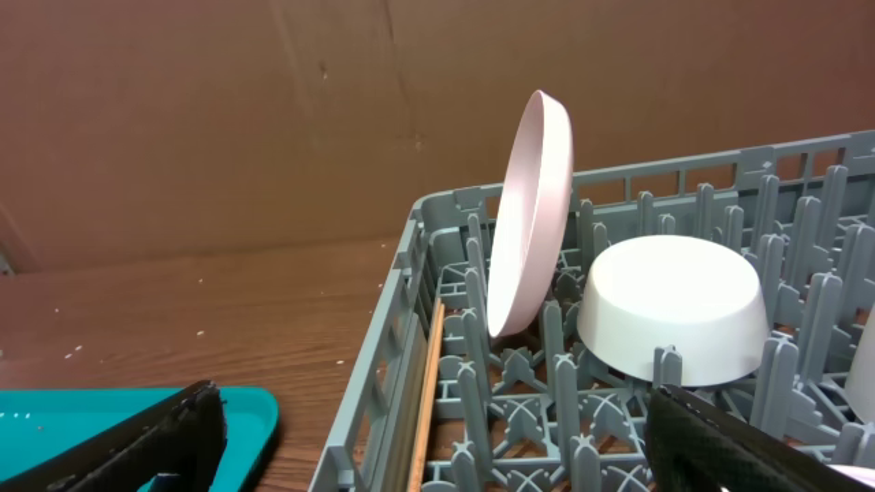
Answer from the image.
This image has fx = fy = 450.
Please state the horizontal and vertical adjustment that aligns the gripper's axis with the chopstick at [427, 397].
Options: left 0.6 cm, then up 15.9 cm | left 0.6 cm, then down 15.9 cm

left 0.6 cm, then down 15.9 cm

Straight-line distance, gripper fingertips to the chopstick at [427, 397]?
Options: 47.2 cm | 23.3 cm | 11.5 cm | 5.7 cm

23.3 cm

